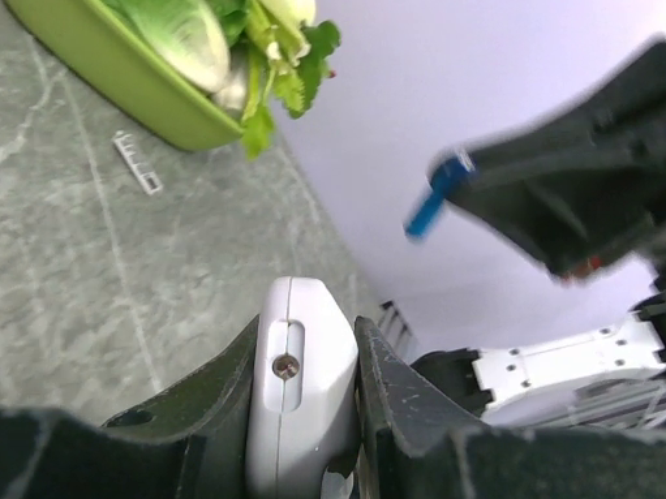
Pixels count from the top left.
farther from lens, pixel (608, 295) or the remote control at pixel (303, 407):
pixel (608, 295)
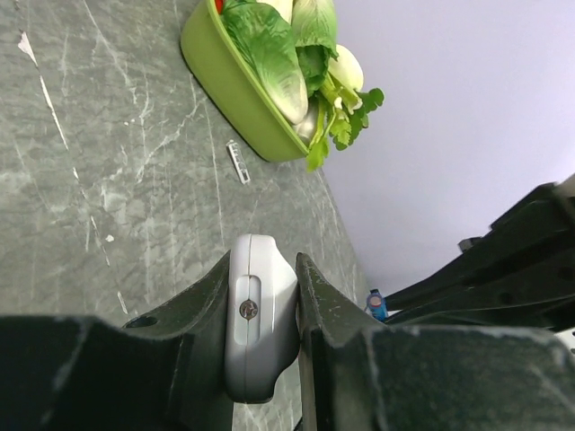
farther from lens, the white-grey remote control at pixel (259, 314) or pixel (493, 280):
pixel (493, 280)
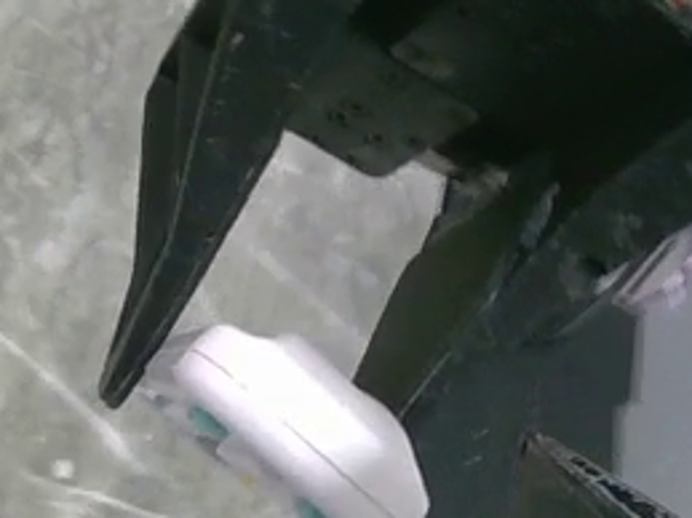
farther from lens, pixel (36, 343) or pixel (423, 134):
pixel (36, 343)
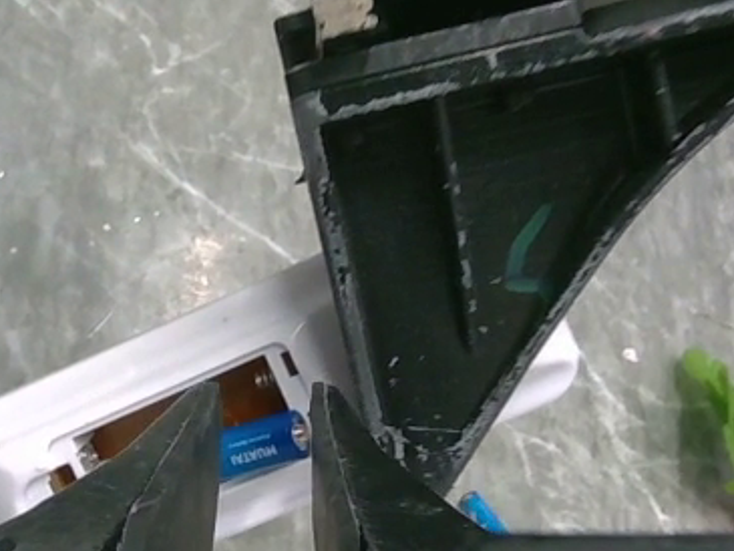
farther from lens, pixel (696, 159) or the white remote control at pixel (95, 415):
pixel (696, 159)
